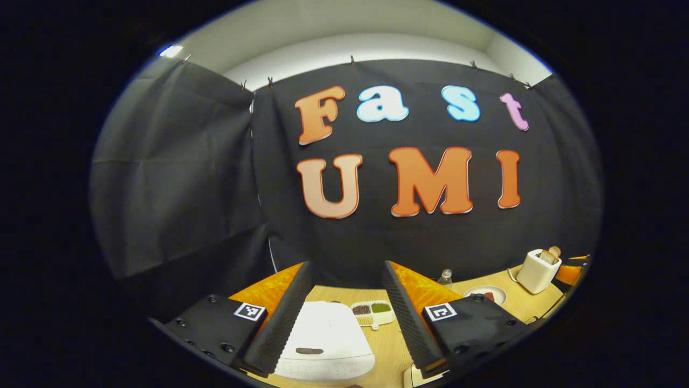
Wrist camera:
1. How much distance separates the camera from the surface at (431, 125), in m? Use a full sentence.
Looking through the camera, the surface at (431, 125) is about 0.597 metres away.
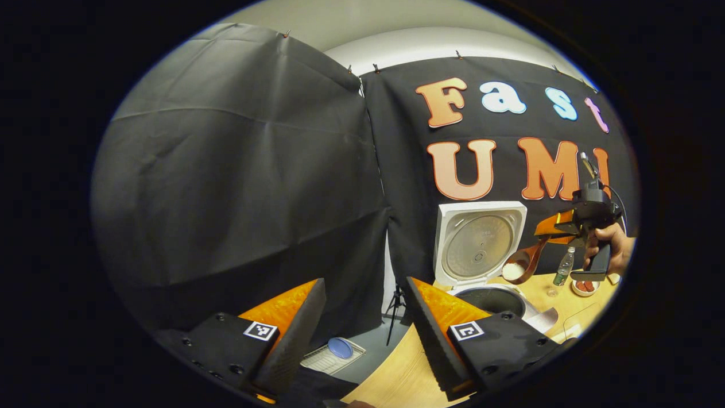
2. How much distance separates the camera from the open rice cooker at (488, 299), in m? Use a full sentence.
Looking through the camera, the open rice cooker at (488, 299) is about 0.336 metres away.
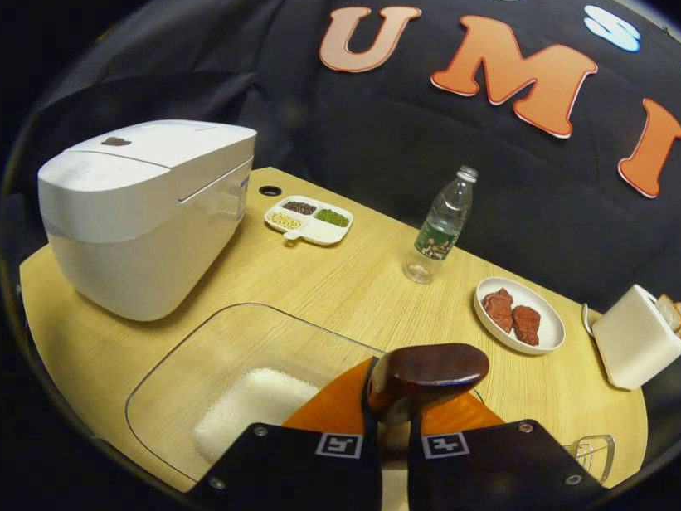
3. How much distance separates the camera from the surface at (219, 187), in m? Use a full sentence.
Looking through the camera, the surface at (219, 187) is about 0.286 metres away.
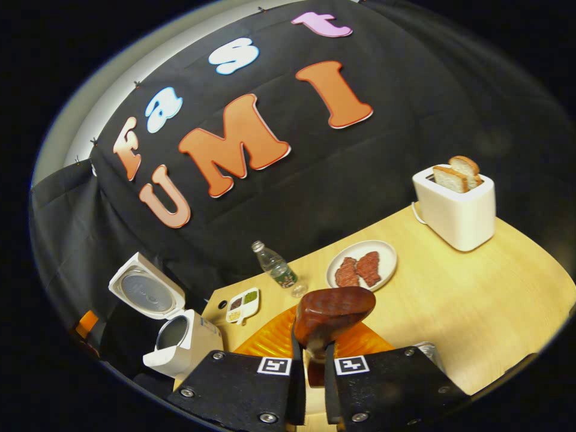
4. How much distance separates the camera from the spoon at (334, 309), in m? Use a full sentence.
Looking through the camera, the spoon at (334, 309) is about 0.069 metres away.
